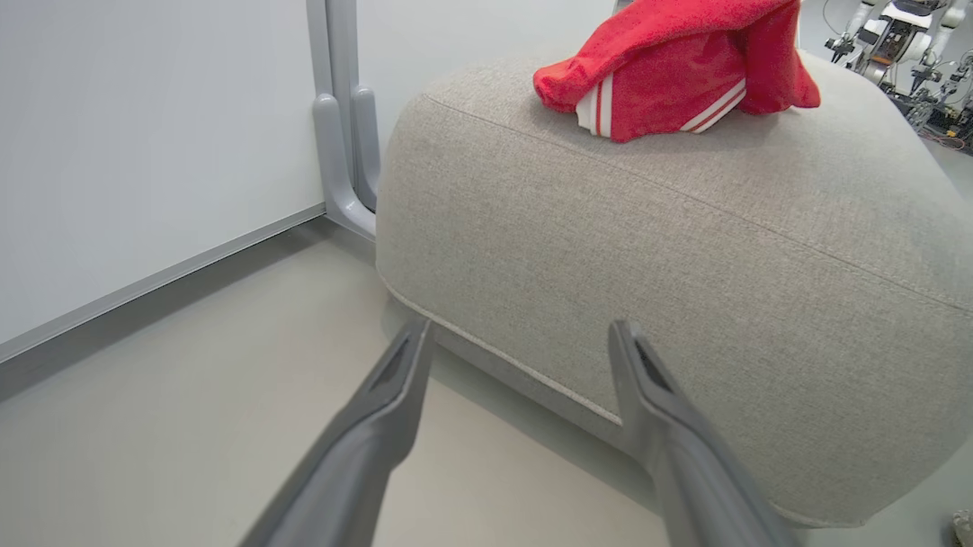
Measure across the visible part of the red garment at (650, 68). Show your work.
Actual size ≈ 18.3 cm
Edges: (533, 84), (795, 49)
Apparent size = √((795 - 533)² + (84 - 49)²) = 264 px
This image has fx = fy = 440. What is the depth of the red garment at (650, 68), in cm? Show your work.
Depth = focal length × actual size / apparent size = 440 × 18.3 / 264 = 30.5 cm
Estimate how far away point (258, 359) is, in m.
0.538
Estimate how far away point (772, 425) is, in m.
0.339
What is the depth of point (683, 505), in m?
0.068
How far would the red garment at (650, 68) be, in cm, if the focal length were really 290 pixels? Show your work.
Depth = focal length × actual size / apparent size = 290 × 18.3 / 264 = 20.1 cm
